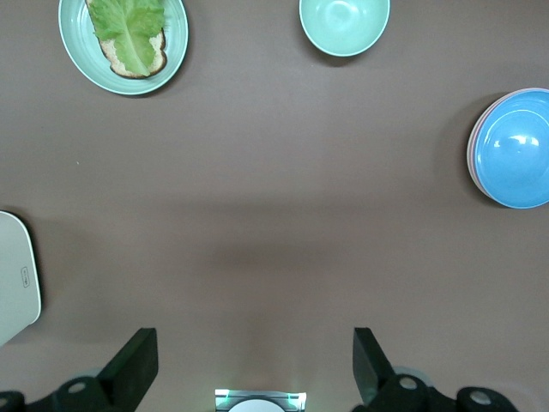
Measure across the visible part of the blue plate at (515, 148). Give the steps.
Physical size ≈ 19.3 cm
Edges: (507, 93), (507, 206)
Apparent size = 206 − 93 = 113 px
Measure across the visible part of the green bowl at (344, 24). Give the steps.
Physical size ≈ 12.4 cm
Edges: (303, 28), (384, 28)
Apparent size = 384 − 303 = 81 px
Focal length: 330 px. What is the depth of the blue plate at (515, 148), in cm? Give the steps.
Depth = focal length × physical size ÷ apparent size = 330 × 19.3 ÷ 113 = 56.4 cm
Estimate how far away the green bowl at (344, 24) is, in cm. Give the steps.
Depth = focal length × physical size ÷ apparent size = 330 × 12.4 ÷ 81 = 50.5 cm
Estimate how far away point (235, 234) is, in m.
0.62
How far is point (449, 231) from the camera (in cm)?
62.5
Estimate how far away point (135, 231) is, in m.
0.62
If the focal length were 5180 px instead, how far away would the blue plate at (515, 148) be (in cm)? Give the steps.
Depth = focal length × physical size ÷ apparent size = 5180 × 19.3 ÷ 113 = 884.7 cm
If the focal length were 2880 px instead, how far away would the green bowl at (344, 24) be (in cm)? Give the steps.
Depth = focal length × physical size ÷ apparent size = 2880 × 12.4 ÷ 81 = 440.9 cm
